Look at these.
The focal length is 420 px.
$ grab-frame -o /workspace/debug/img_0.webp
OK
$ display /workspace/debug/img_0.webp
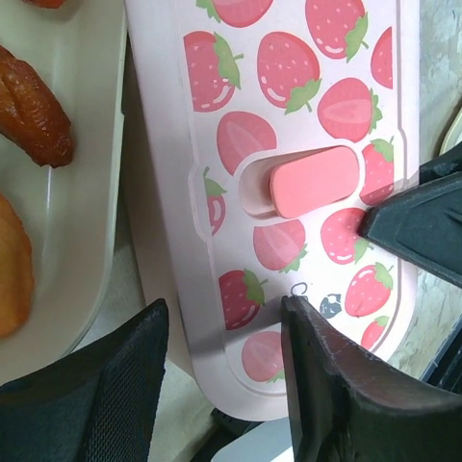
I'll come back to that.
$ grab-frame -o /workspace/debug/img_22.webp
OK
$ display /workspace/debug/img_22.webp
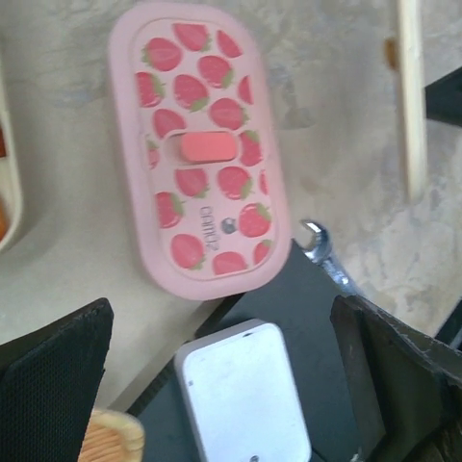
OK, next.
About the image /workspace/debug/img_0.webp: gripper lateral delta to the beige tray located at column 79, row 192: 0.049 m left
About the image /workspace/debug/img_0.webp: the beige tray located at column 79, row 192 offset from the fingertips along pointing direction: 0.021 m
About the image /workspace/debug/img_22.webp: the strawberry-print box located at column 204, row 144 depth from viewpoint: 0.256 m
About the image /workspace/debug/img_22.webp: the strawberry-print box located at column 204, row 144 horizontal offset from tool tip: 0.022 m left
